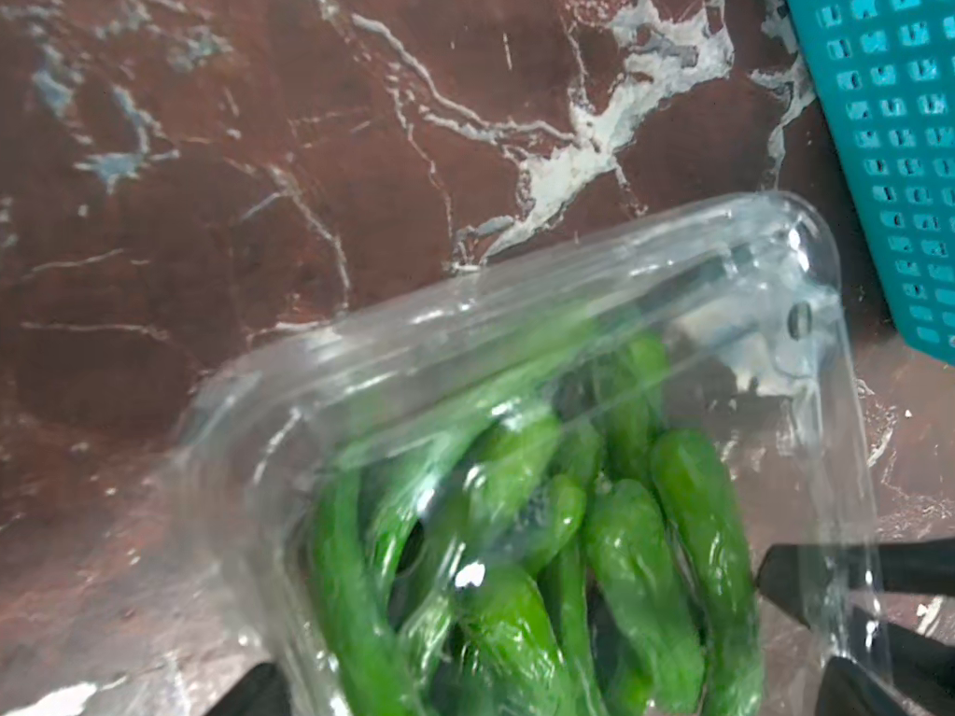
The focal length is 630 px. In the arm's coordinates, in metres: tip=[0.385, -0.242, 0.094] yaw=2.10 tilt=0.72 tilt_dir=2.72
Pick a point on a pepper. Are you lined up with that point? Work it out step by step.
Pepper: at (629, 555)
Spot straight below the gripper: (423, 570)
Error right in the picture ≈ 0.043 m
Error up in the picture ≈ -0.002 m
Picture right, in the arm's axes = (cos(yaw), sin(yaw)) = (cos(2.10), sin(2.10)) = (-0.505, 0.863)
Picture up, in the arm's axes = (-sin(yaw), cos(yaw)) = (-0.863, -0.505)
Move = error right · picture right + error up · picture up = 0.043 · (-0.505, 0.863) + (-0.002) · (-0.863, -0.505) = (-0.020, 0.038) m
Target = tip + move = (0.385, -0.242) + (-0.020, 0.038) = (0.365, -0.204) m
Distance to move = √((-0.020)² + 0.038²) = 0.043 m
Lined up (within 0.02 m)? 0.043 ≥ 0.02, so no
